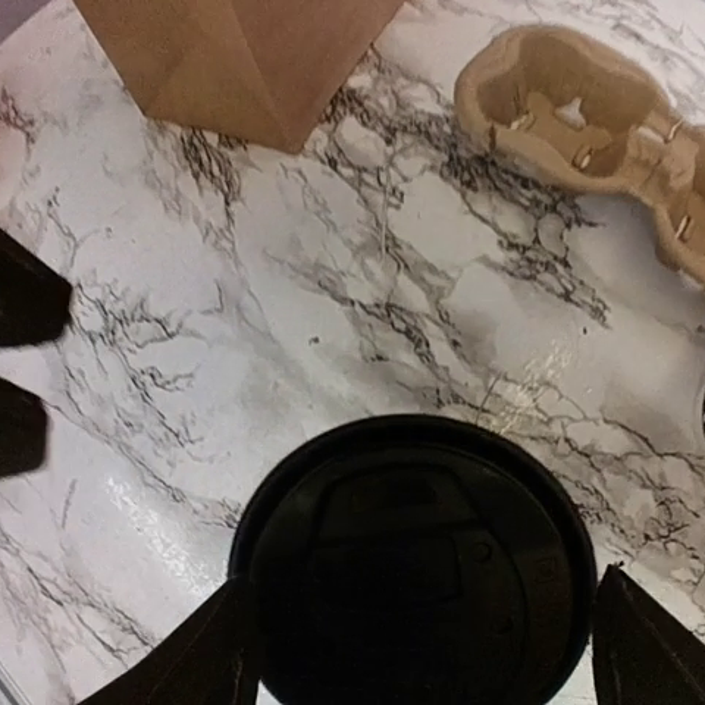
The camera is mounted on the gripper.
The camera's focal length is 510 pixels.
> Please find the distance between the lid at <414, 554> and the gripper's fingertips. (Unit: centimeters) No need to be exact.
1
